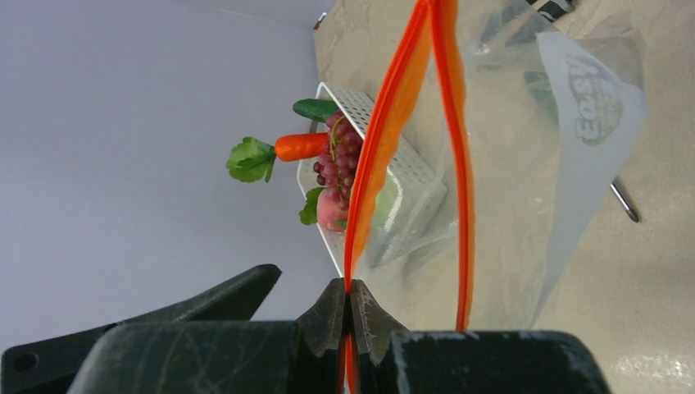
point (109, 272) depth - 0.58 meters
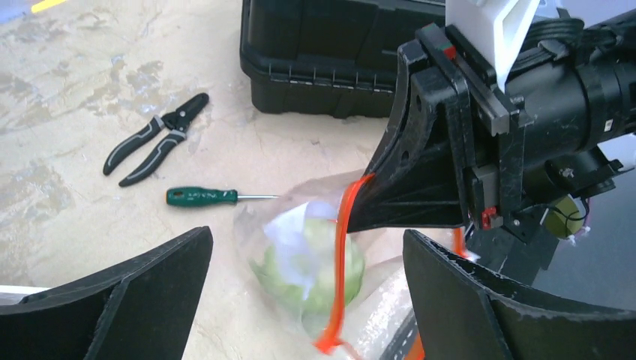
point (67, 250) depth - 0.37 meters
